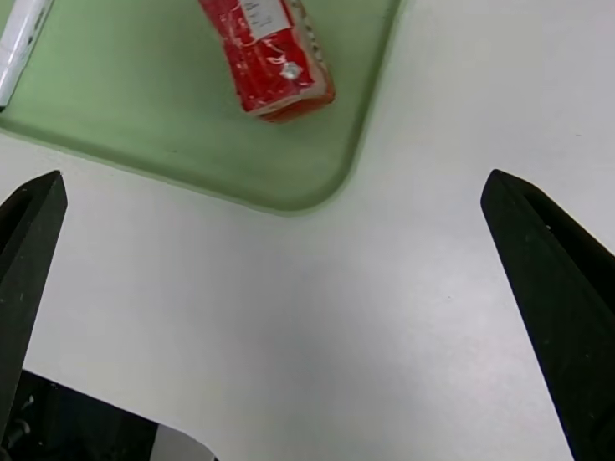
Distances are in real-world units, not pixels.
* **est. distance pixel (325,119) to pixel (451,79):** 6 centimeters
* **pixel (361,338) depth from viewpoint:** 29 centimeters
* **3D dist pixel (87,233) to pixel (509,422):** 24 centimeters
* **pixel (87,233) z-depth:** 29 centimeters
